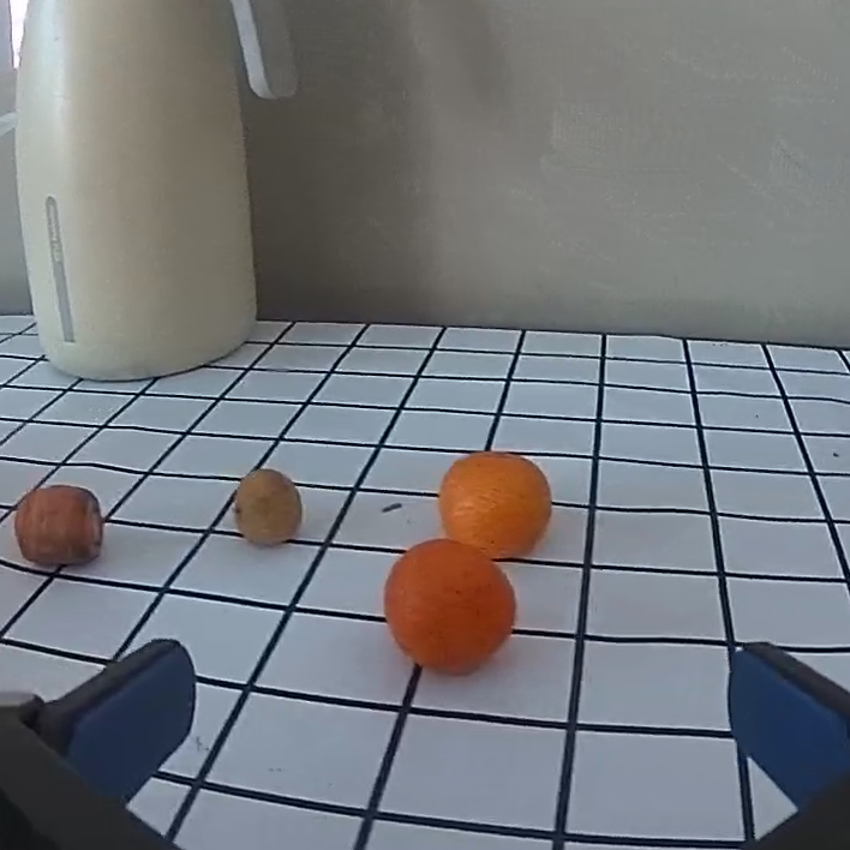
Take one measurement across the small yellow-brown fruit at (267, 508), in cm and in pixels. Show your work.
Real size ≈ 2.8 cm
Opposite edges: (267, 468), (267, 548)
Apparent size = 548 - 468 = 80 px
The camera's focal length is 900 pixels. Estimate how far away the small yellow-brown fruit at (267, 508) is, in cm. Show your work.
Distance from the camera = focal length * real size / apparent size = 900 * 2.8 / 80 = 31.5 cm
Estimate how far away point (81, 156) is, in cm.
41.1
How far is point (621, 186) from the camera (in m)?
0.51
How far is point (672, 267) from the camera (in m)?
0.53
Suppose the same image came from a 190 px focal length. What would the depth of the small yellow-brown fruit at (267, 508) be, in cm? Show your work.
Distance from the camera = focal length * real size / apparent size = 190 * 2.8 / 80 = 6.7 cm
